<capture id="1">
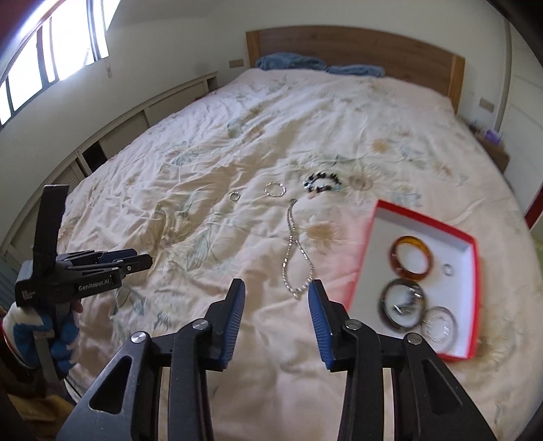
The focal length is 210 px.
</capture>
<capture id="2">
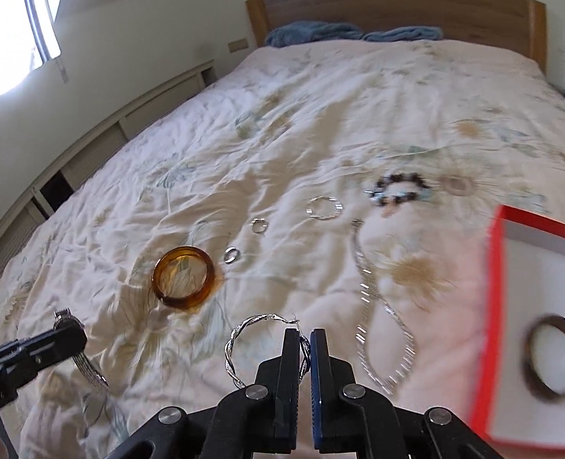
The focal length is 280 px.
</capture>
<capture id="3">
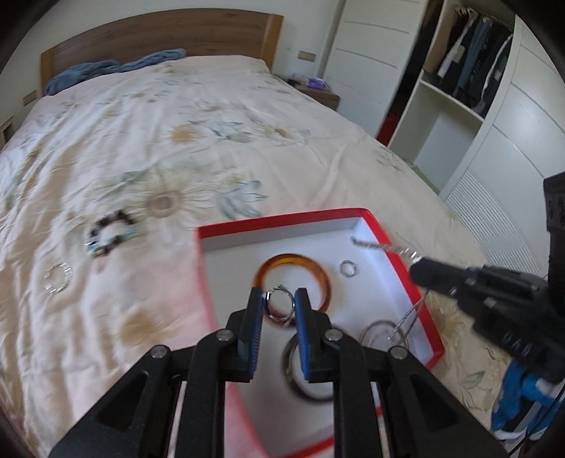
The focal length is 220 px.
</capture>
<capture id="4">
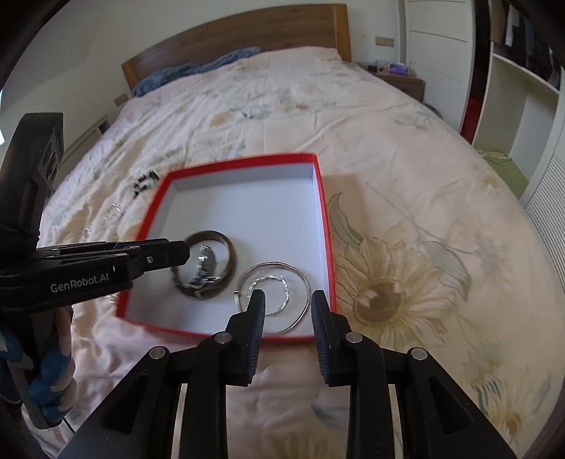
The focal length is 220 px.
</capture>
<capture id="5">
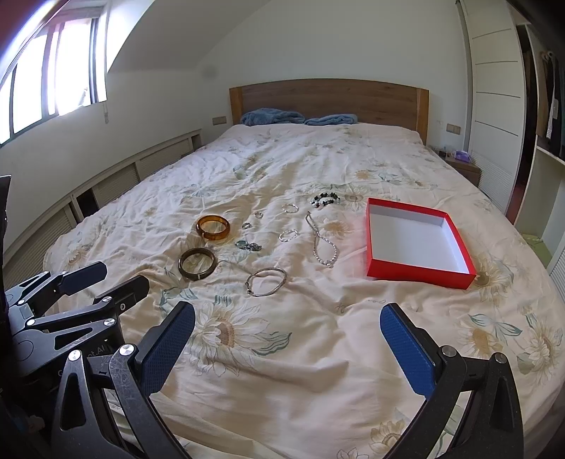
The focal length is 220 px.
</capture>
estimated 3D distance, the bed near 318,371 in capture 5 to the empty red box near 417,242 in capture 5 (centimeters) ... 33.1
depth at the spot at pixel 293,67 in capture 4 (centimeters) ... 86.6
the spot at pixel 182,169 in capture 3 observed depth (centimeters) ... 28.7
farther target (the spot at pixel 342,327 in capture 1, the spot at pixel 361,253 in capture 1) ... spot at pixel 361,253 in capture 1
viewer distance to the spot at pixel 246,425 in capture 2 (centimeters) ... 5.9
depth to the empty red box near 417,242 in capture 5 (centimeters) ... 39.5
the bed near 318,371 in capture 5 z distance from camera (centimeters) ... 20.6
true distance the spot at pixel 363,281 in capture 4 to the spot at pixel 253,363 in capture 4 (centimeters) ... 14.0
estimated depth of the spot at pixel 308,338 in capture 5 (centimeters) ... 25.6
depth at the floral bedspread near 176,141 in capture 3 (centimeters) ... 34.2
